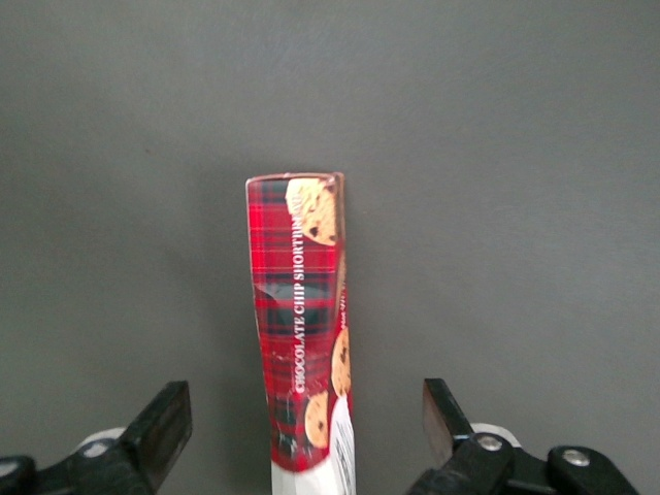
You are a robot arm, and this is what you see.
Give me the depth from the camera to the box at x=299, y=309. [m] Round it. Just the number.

0.19

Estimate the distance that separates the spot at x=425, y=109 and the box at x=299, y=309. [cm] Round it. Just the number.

15

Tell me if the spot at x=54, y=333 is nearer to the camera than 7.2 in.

no

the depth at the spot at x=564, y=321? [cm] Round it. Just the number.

27

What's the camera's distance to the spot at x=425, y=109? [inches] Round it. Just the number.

10

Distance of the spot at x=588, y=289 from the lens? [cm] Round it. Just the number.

27

